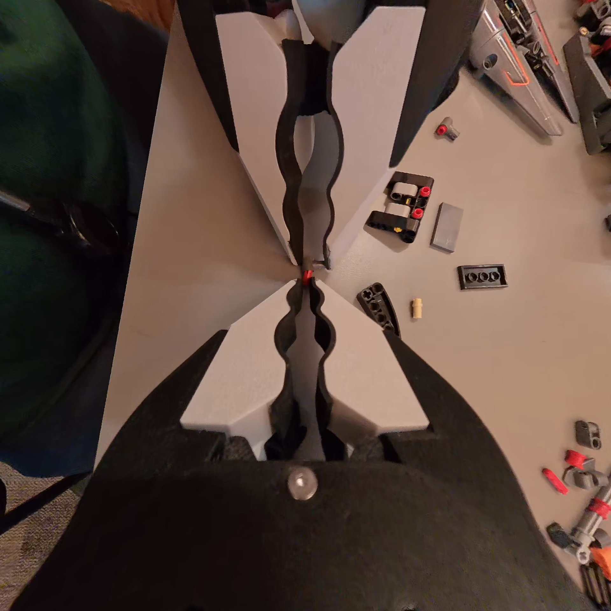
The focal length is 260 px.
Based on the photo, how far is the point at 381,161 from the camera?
0.317 ft

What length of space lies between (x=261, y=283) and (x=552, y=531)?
21.9cm

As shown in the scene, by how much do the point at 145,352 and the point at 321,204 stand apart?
13.6cm

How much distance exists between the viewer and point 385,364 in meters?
0.080

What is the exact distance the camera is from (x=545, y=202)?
187mm

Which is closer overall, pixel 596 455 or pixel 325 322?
pixel 325 322

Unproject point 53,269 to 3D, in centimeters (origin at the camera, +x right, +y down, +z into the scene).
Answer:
(-13.1, -1.9, 13.4)

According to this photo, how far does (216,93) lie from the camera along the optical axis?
100 millimetres

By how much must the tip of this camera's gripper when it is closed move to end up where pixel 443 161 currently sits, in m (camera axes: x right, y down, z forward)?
(0.097, -0.087, 0.030)

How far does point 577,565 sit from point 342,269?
0.715 feet

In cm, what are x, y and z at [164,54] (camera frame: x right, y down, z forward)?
(-13.4, -23.8, 24.3)

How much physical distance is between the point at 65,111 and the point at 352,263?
17.1 centimetres

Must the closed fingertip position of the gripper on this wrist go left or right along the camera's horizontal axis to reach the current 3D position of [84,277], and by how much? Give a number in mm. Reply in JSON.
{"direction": "left", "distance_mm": 134}

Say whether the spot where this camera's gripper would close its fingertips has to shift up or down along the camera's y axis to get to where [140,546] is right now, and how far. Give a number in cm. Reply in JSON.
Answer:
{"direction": "down", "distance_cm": 5.4}

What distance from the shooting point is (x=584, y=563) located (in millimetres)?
141

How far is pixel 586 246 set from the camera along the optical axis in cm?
18.5

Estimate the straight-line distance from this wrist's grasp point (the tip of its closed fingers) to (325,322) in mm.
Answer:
57

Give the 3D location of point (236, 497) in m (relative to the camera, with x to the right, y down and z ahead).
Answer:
(-0.013, 0.035, 0.047)

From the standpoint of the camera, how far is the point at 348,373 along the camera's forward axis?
7.8cm

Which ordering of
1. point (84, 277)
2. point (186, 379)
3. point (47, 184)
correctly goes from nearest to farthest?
point (186, 379)
point (47, 184)
point (84, 277)

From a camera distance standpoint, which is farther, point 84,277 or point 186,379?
point 84,277

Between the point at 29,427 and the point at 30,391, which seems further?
the point at 29,427

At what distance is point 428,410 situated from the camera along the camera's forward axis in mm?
67

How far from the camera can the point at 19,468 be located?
222mm

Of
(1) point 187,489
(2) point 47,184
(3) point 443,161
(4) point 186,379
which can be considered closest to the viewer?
(1) point 187,489

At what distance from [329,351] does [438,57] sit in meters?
0.093

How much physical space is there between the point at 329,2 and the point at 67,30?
0.145m
